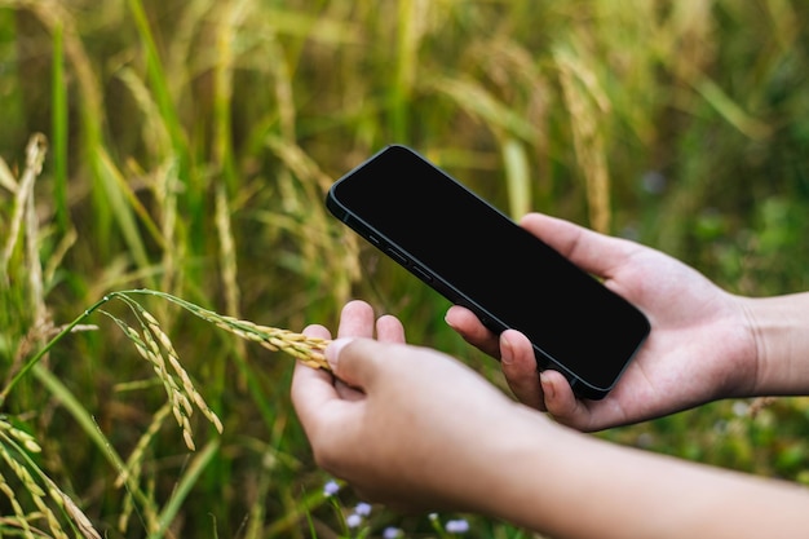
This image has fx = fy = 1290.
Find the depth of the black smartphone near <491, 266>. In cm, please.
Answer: Roughly 53.5 centimeters.
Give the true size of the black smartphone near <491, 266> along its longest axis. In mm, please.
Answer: 140 millimeters end to end.
